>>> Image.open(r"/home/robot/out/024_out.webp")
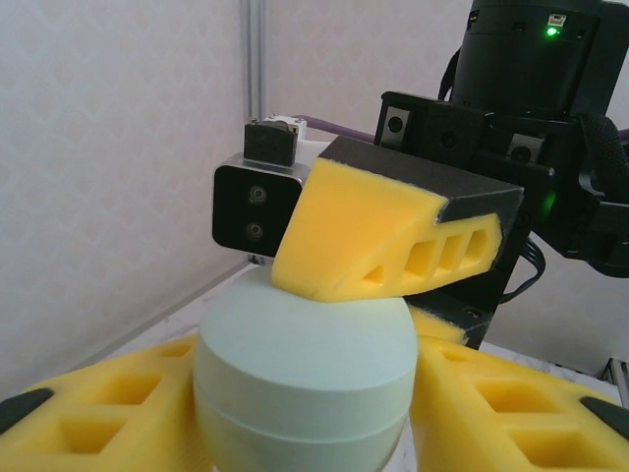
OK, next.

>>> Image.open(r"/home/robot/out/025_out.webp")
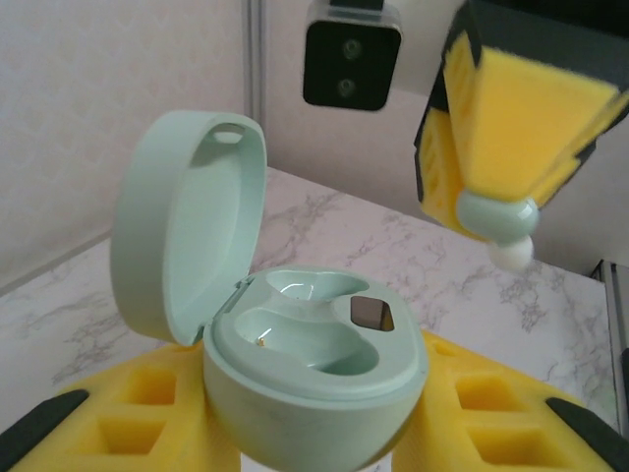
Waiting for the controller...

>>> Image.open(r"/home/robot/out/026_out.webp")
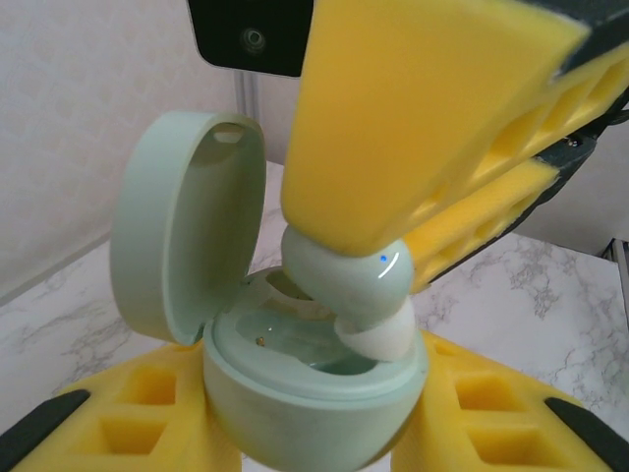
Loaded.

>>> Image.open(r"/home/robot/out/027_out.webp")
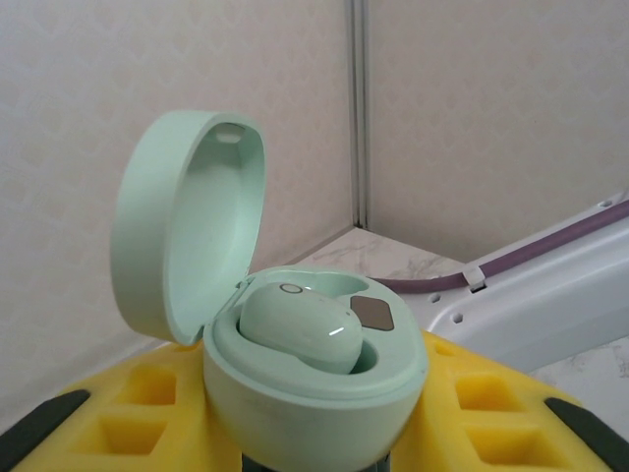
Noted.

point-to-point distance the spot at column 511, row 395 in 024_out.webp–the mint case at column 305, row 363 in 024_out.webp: 4.2 cm
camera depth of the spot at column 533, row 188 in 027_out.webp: 69.5 cm
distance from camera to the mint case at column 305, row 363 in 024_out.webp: 6.3 cm
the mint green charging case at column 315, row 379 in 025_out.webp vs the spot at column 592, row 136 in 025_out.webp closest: the mint green charging case at column 315, row 379 in 025_out.webp
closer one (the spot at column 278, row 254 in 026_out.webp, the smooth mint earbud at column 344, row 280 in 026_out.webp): the smooth mint earbud at column 344, row 280 in 026_out.webp
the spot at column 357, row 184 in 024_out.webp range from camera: 8.7 cm
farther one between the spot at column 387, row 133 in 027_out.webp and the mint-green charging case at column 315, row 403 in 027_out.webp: the spot at column 387, row 133 in 027_out.webp
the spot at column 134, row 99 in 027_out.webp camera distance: 52.4 cm
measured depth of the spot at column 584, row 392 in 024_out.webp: 6.9 cm
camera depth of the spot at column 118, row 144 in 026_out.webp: 59.2 cm
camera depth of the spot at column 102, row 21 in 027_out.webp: 46.9 cm
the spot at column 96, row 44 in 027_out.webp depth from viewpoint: 47.2 cm
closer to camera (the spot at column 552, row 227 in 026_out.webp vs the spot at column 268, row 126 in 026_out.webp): the spot at column 552, row 227 in 026_out.webp
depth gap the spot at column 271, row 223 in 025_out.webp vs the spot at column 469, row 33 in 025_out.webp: 54.8 cm
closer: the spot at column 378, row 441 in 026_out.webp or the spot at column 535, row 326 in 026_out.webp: the spot at column 378, row 441 in 026_out.webp
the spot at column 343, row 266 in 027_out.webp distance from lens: 79.9 cm
